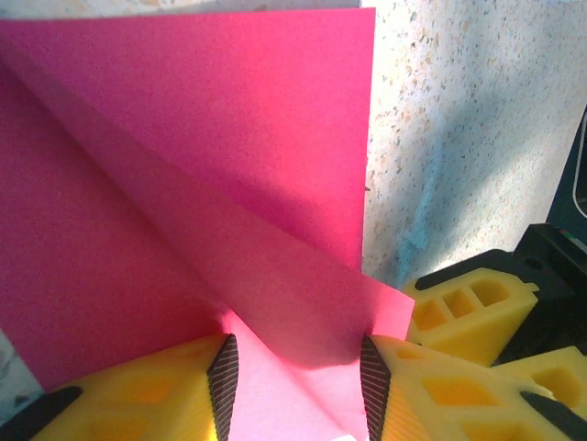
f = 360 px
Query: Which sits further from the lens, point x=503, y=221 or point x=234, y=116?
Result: point x=503, y=221
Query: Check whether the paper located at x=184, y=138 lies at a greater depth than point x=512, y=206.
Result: no
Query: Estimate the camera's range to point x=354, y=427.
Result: about 15.5 cm
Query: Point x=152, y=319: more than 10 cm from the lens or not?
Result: no
